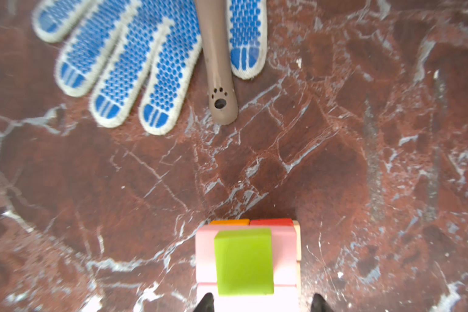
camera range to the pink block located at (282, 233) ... 12 centimetres
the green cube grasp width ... 3 centimetres
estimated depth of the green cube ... 11 centimetres
